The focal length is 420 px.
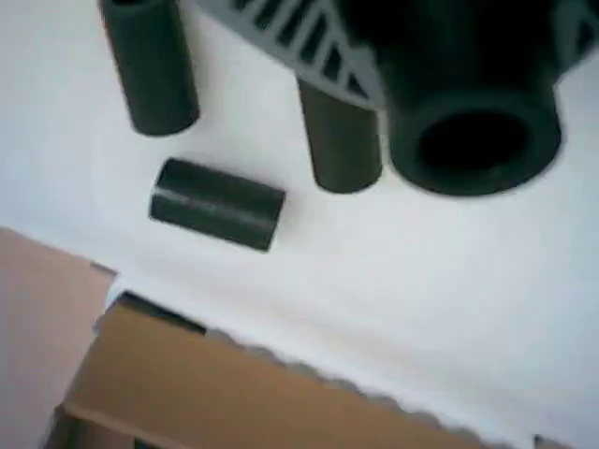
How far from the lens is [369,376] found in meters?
0.20

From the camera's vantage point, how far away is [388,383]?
0.20 m

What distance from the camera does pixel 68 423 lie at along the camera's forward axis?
0.576 feet

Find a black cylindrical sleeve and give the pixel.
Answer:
(477, 136)

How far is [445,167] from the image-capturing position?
61 mm
